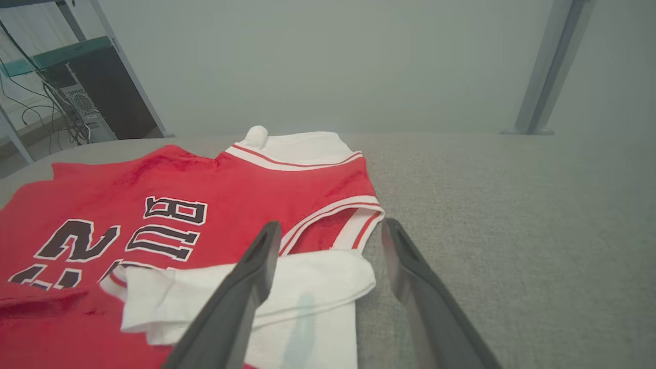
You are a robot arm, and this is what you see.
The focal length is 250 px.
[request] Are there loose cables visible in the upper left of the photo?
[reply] Yes, there are.
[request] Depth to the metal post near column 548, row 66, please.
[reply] Depth: 0.459 m.
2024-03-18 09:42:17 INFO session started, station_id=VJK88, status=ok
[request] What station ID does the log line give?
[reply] The log line gives the station ID as VJK88.
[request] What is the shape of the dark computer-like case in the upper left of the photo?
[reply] Rectangular box
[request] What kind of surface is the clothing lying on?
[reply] It is lying on a flat, speckled grey surface.
